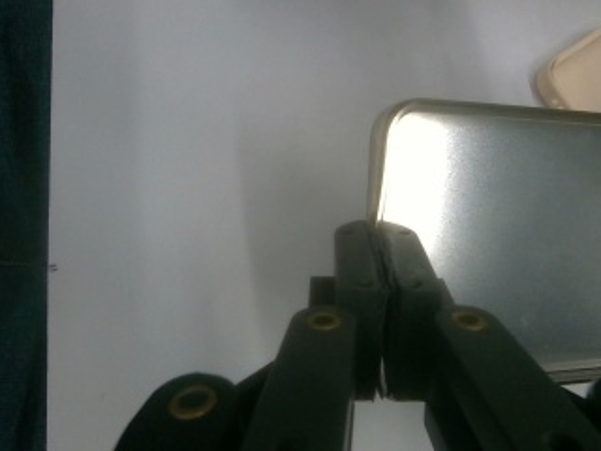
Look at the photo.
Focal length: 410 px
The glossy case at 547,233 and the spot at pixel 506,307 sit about 1 inch from each other.
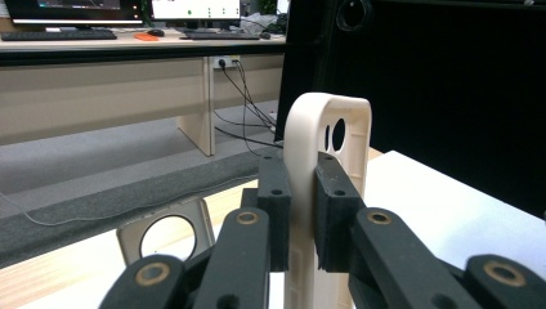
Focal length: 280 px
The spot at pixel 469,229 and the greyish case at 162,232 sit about 20 inches from each other.
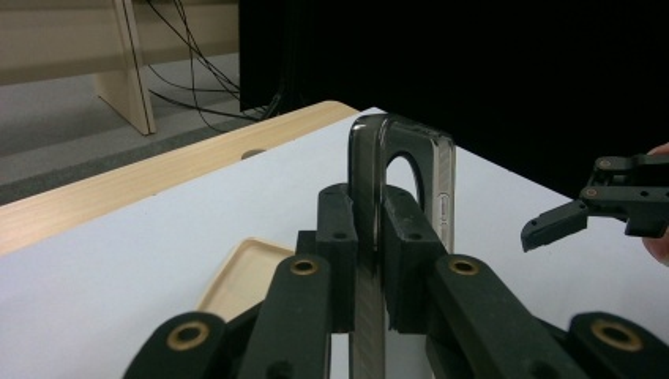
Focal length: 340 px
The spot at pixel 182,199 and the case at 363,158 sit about 12 inches from each other.
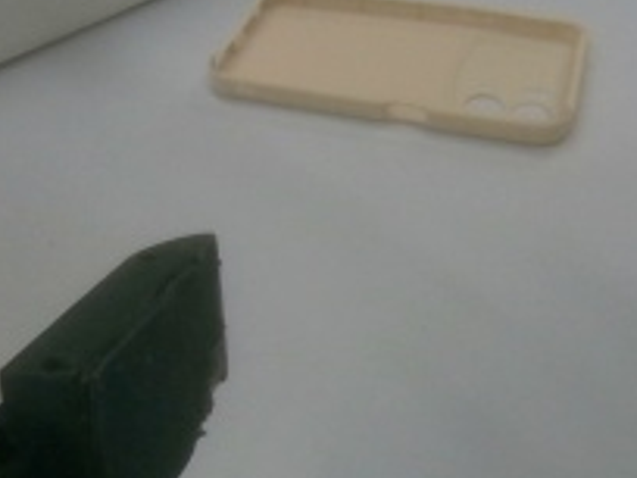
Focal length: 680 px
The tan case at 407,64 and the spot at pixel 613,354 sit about 6 inches from each other.
